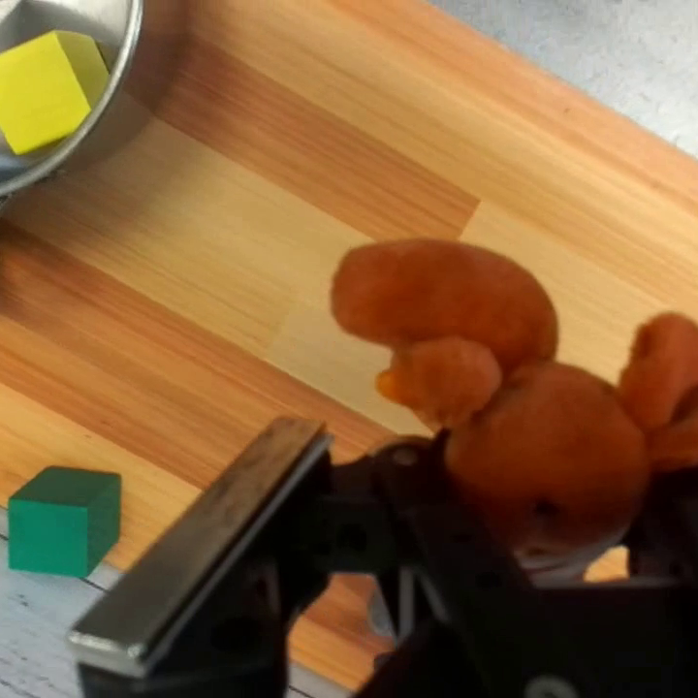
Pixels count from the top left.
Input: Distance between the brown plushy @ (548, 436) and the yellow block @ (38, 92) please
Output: about 20.2 centimeters
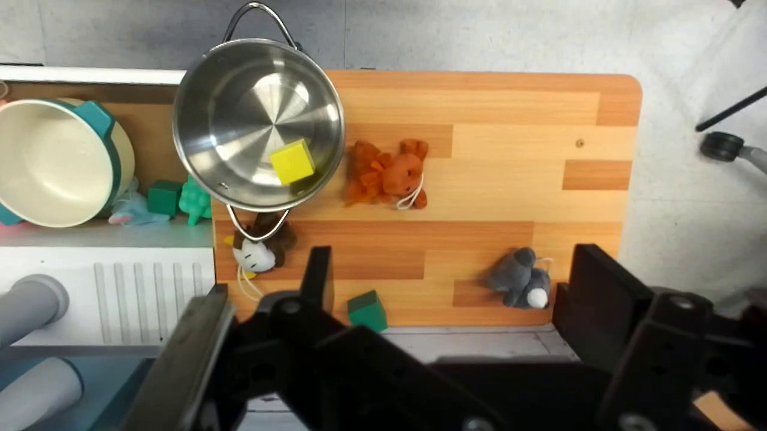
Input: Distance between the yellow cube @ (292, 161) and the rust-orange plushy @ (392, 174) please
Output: about 8.8 centimeters
